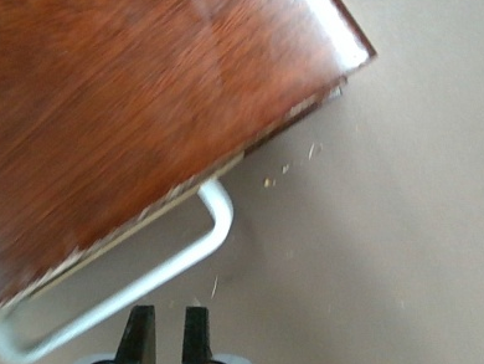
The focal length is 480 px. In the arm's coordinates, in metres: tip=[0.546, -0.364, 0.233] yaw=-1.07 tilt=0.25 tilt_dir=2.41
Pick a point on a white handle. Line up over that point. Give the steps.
White handle: at (215, 199)
Spot straight below the gripper: (216, 246)
Offset right in the image ≈ 0.001 m
Offset up in the image ≈ 0.026 m
Image right, in the arm's axes = (cos(yaw), sin(yaw)) = (cos(-1.07), sin(-1.07)) = (0.480, -0.877)
Image up, in the arm's axes = (-sin(yaw), cos(yaw)) = (0.877, 0.480)
Move = offset right × image right + offset up × image up = 0.001 × (0.480, -0.877) + 0.026 × (0.877, 0.480) = (0.023, 0.012) m
Target = tip + move = (0.546, -0.364) + (0.023, 0.012) = (0.569, -0.352) m
Distance to move = √(0.023² + 0.012²) = 0.026 m
Already lined up (within 0.02 m)? 0.026 ≥ 0.02, so no
